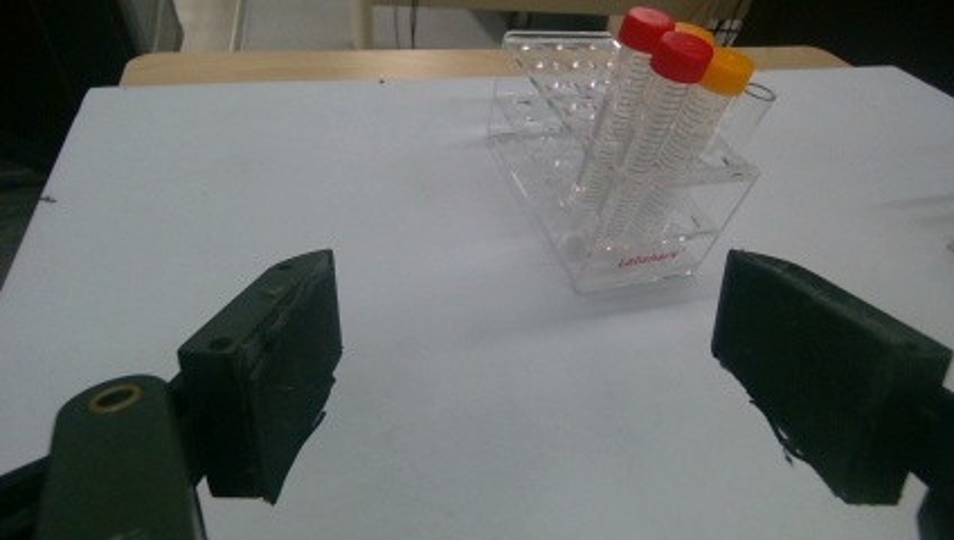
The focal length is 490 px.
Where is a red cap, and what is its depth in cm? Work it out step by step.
Pixel: (637, 34)
Edges: (621, 24), (662, 34)
Span in pixels = sqrt((662 - 621)^2 + (34 - 24)^2) = 42 px
True span: about 1.7 cm
Distance = focal length * true span / span in pixels = 490 * 1.7 / 42 = 19.8 cm
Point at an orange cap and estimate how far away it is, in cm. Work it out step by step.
Pixel: (730, 70)
Edges: (717, 94), (739, 51)
Span in pixels = sqrt((739 - 717)^2 + (94 - 51)^2) = 48 px
True span: about 2.0 cm
Distance = focal length * true span / span in pixels = 490 * 2.0 / 48 = 20.4 cm
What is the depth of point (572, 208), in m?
0.248
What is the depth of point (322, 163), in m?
0.311
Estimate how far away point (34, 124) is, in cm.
106.3
